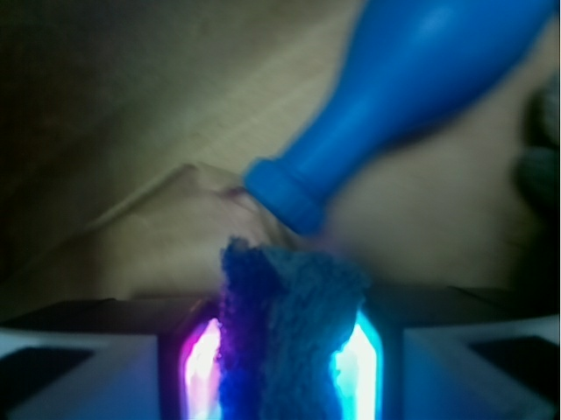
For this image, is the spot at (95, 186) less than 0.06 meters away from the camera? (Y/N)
N.
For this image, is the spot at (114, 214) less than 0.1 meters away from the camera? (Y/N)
Y.
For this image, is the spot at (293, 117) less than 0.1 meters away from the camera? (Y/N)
Y.
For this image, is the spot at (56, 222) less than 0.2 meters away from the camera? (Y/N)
Y.
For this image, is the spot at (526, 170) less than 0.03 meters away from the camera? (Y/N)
N.
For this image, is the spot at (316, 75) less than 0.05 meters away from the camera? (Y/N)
N.
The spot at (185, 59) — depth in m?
0.084
